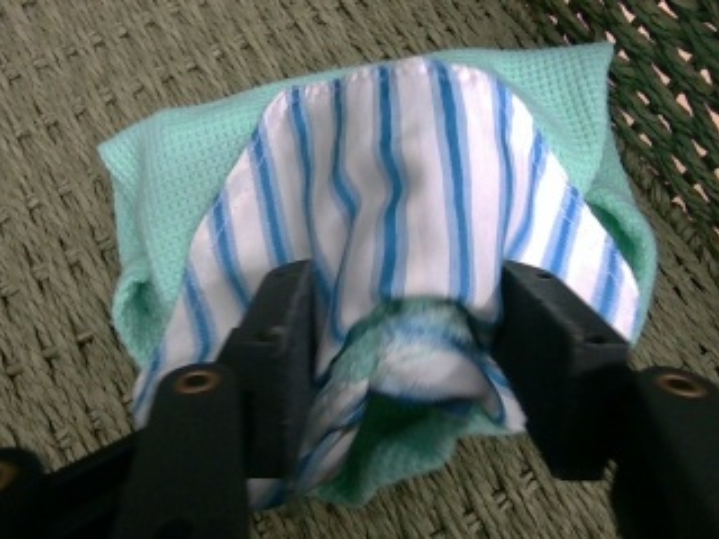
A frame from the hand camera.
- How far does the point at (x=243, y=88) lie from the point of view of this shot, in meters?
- Roughly 0.176 m from the viewpoint.
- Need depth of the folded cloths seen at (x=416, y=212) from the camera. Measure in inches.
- 3.6 in.
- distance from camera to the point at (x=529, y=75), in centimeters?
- About 12.9 cm from the camera.
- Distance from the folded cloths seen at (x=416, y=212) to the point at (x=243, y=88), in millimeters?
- It comes to 113 mm.
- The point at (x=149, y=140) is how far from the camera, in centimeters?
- The point at (x=149, y=140) sits about 14.1 cm away.
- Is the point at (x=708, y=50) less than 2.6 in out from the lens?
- Nope
